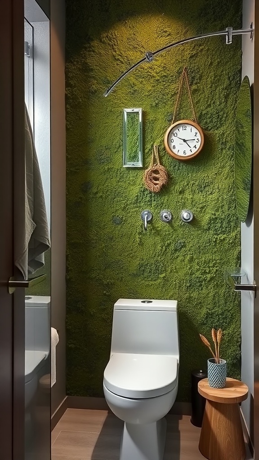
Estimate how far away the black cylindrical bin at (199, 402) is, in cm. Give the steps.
Endpoints: (198, 370), (198, 427)
True size ≈ 35.2 cm
Size in the image = 427 - 370 = 57 px
Focal length ≈ 410 px
Depth = focal length * true size / size in the image = 410 * 35.2 / 57 = 253.2 cm
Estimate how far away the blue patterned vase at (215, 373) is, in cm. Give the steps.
Endpoints: (214, 358), (214, 388)
True size ≈ 16.3 cm
Size in the image = 388 - 358 = 30 px
Depth = focal length * true size / size in the image = 410 * 16.3 / 30 = 222.8 cm
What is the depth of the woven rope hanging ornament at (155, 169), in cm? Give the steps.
Endpoints: (157, 146), (144, 184)
True size ≈ 26.1 cm
Size in the image = sqrt((157 - 144)^2 + (184 - 146)^2) = 40 px
Depth = focal length * true size / size in the image = 410 * 26.1 / 40 = 267.5 cm
